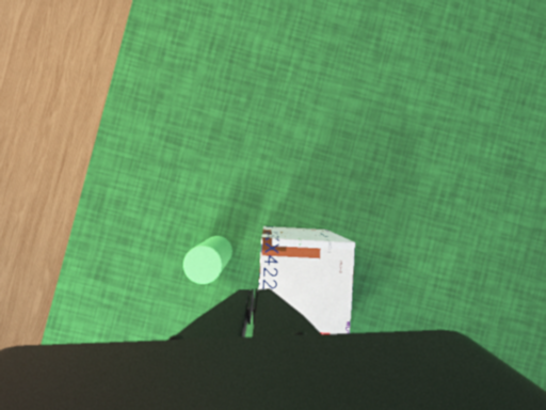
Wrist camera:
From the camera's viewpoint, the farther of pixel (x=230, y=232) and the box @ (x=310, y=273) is pixel (x=230, y=232).
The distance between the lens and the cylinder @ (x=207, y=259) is 223 mm.
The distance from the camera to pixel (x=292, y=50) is 288 mm.
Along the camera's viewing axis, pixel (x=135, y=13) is 283 mm out.
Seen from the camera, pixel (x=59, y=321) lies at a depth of 284 mm.
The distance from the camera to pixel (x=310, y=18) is 288 mm.
